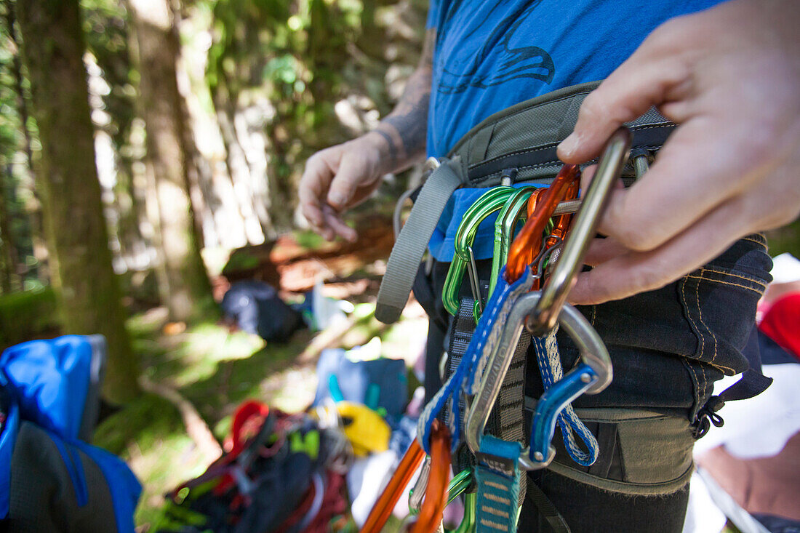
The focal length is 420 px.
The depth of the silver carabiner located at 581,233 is 19 centimeters.
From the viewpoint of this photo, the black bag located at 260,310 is 159 centimeters away.
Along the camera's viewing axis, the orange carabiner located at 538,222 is 23 centimeters out.
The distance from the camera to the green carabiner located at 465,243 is 28 centimeters.
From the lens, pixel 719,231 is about 18 centimeters away.
